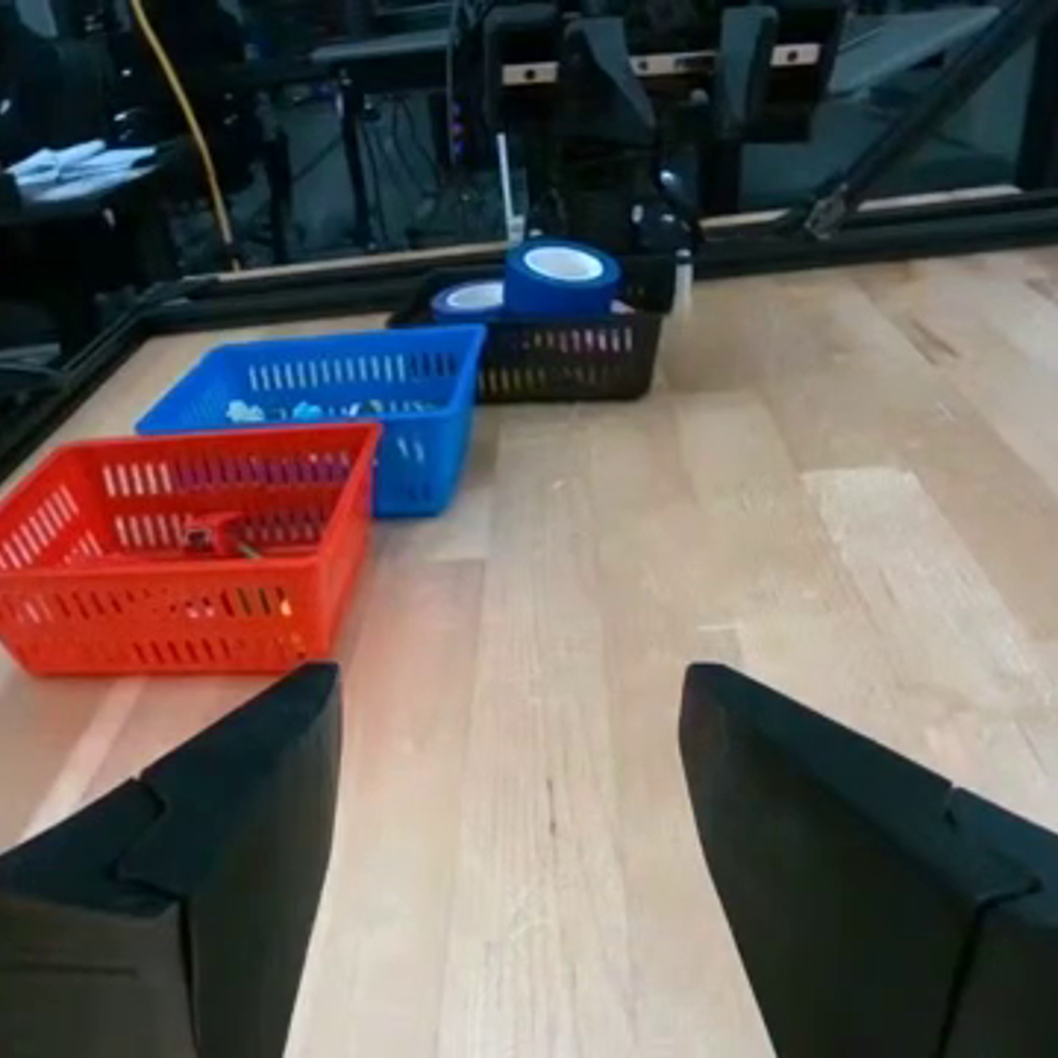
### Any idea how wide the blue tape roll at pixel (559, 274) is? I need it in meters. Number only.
0.061

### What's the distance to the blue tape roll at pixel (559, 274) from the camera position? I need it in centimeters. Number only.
52.9

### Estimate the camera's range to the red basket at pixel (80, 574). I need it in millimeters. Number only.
335

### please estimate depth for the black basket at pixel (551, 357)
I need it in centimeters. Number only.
52.0

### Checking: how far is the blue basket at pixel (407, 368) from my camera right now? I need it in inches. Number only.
20.0

